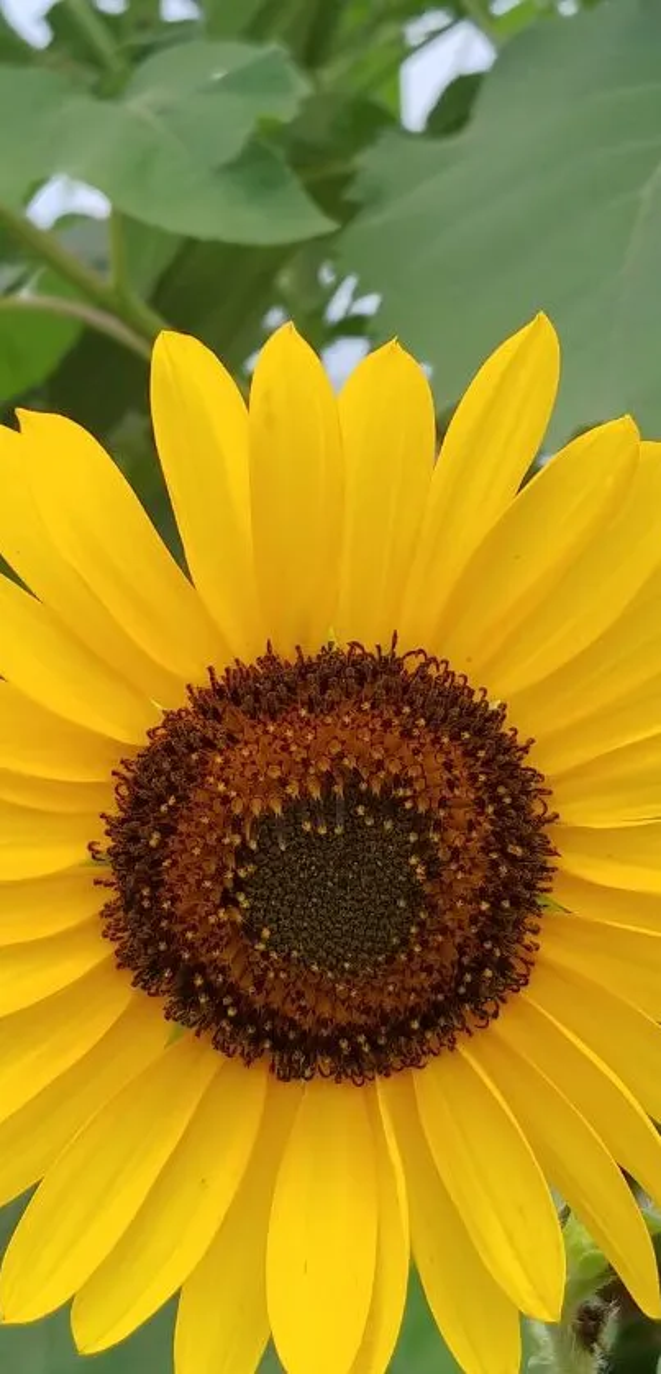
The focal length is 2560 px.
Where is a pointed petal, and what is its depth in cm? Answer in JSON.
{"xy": [483, 463], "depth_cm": 45.7}
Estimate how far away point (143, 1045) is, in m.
0.508
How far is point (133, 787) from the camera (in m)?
0.495
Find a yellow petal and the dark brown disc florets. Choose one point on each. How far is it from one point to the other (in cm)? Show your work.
Yellow petal: at (296, 492), depth ~ 46.1 cm
Dark brown disc florets: at (328, 861), depth ~ 51.3 cm
Difference across the image ~ 7.0 cm
Depth difference = 51.3 - 46.1 = 5.2 cm
Distance = sqrt(difference across the image**2 + depth difference**2) = sqrt(7.0**2 + 5.2**2) = 8.7 cm
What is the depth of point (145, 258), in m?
0.679
